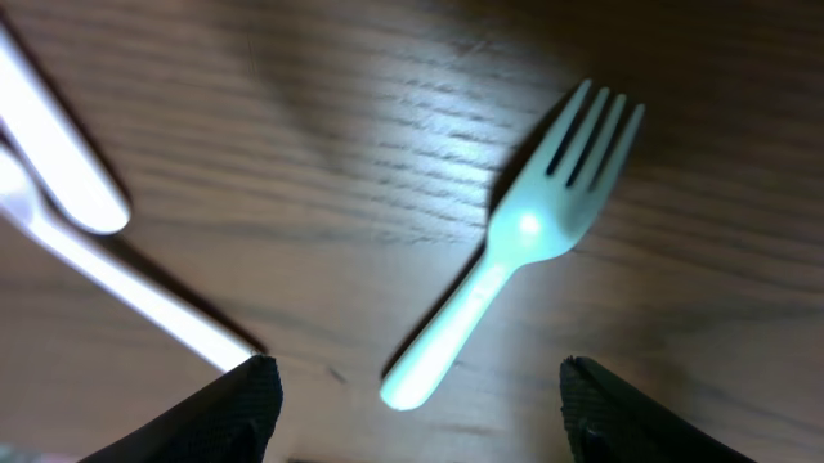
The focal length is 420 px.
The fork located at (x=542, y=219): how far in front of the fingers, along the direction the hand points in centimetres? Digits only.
2.9
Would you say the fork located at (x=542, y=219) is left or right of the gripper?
right
